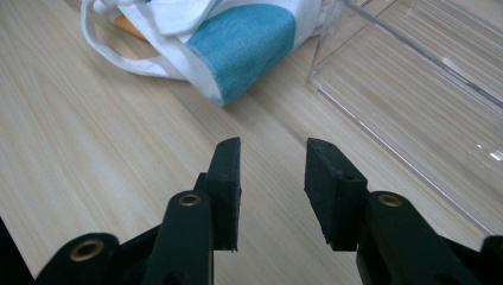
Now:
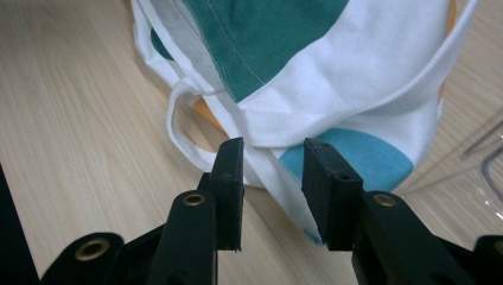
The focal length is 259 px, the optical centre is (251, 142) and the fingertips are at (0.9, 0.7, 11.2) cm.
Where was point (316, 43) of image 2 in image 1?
out of view
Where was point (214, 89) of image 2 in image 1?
out of view
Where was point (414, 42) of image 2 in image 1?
out of view
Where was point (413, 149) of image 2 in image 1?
[293, 3]
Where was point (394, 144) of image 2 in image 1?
[279, 3]
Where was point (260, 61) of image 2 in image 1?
out of view
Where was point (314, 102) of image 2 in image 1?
out of view
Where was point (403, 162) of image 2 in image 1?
[285, 15]
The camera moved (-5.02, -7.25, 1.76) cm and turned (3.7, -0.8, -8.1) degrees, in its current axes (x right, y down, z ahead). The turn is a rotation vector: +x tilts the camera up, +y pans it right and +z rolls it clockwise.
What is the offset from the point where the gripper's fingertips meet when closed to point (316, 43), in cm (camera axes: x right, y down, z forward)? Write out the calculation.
Match in image 1: out of view, so can't triangulate
Depth by eye ≈ 17.8 cm
Right of the camera = (x - centre x) · depth / focal length = (316 - 251) · 17.8 / 259 = 4.5 cm
Down from the camera = (y - centre y) · depth / focal length = (43 - 142) · 17.8 / 259 = -6.8 cm
From the fingertips = (right, down, depth) - fingertips = (4.5, -6.8, 17.8) - (0.9, 0.7, 11.2) = (3.6, -7.5, 6.6) cm
Between the fingers? no
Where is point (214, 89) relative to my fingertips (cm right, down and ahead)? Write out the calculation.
Match in image 1: out of view, so can't triangulate
Depth by eye ≈ 18.9 cm
Right of the camera = (x - centre x) · depth / focal length = (214 - 251) · 18.9 / 259 = -2.7 cm
Down from the camera = (y - centre y) · depth / focal length = (89 - 142) · 18.9 / 259 = -3.9 cm
From the fingertips = (right, down, depth) - fingertips = (-2.7, -3.9, 18.9) - (0.9, 0.7, 11.2) = (-3.6, -4.6, 7.7) cm
Between the fingers? no
